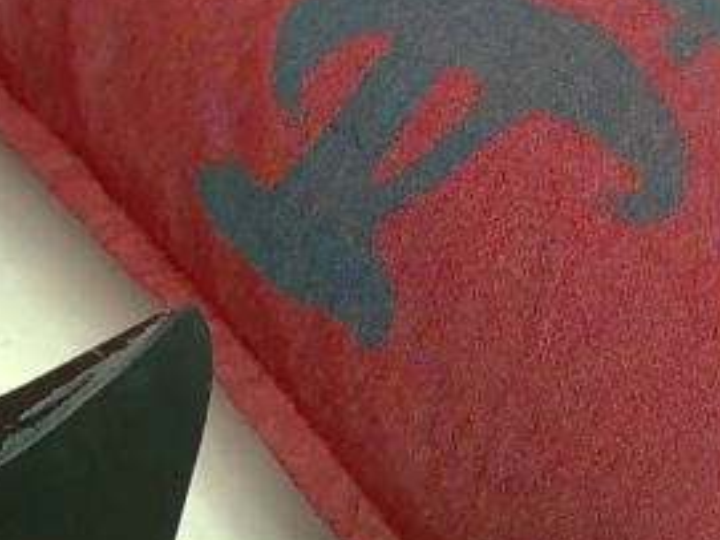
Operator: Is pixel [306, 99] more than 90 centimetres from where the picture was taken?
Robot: no
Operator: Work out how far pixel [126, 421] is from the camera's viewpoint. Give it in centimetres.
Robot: 13 centimetres from the camera.
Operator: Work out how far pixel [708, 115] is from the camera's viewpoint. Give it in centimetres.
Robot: Its depth is about 41 centimetres.
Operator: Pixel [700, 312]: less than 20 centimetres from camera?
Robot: no
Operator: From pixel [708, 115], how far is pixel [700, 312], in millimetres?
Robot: 84 millimetres
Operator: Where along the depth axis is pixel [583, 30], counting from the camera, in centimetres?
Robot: 42 centimetres or so.
